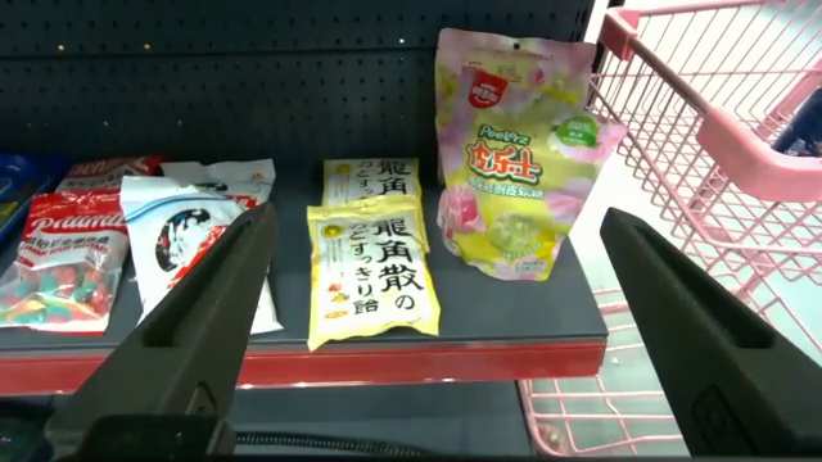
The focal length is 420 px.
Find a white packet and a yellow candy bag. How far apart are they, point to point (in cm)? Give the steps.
White packet: at (181, 216), depth ≈ 42.1 cm
Yellow candy bag: at (373, 286), depth ≈ 41.1 cm
Offset across the image ≈ 20.3 cm
Depth offset = 42.1 - 41.1 = 1.0 cm
Straight-line distance = √(offset across the image² + depth offset²) = √(20.3² + 1.0²) = 20.3 cm
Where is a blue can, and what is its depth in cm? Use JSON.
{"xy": [798, 143], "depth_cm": 42.1}
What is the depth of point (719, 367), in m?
0.08
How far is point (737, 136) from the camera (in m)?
0.28
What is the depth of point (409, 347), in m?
0.39
